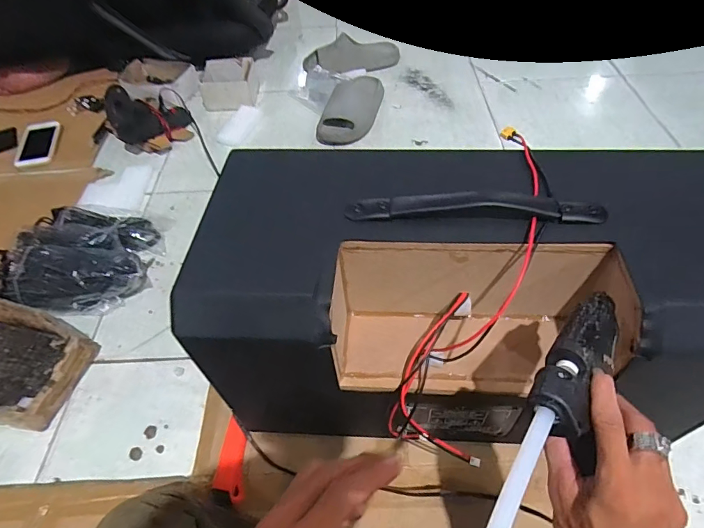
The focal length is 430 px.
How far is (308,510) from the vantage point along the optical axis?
0.259m

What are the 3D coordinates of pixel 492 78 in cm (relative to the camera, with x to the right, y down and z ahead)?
(41.4, -54.4, 123.6)

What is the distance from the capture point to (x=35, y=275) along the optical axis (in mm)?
752

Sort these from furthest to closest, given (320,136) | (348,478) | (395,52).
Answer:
(395,52)
(320,136)
(348,478)

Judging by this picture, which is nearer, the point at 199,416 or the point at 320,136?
the point at 199,416

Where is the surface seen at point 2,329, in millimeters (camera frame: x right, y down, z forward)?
(-606, 114, 768)

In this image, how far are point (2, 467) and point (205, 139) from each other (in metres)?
0.782

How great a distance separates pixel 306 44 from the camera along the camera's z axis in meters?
1.470

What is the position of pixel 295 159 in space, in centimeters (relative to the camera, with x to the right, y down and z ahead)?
(-6.9, -12.9, 53.2)

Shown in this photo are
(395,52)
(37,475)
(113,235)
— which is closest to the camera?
(37,475)

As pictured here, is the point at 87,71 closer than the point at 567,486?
No

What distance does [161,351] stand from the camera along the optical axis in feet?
2.473

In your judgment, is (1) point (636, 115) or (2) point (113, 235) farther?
(1) point (636, 115)

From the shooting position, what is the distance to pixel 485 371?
0.474 meters

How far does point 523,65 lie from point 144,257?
116.7cm

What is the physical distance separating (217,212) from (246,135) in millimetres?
706

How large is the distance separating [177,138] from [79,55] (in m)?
0.685

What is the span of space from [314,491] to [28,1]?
5.649 ft

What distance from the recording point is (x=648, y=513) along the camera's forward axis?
0.252 metres

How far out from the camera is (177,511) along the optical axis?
454mm

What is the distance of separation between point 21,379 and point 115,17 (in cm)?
101.7

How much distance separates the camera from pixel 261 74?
1326mm

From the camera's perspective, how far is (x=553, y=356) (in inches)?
12.26
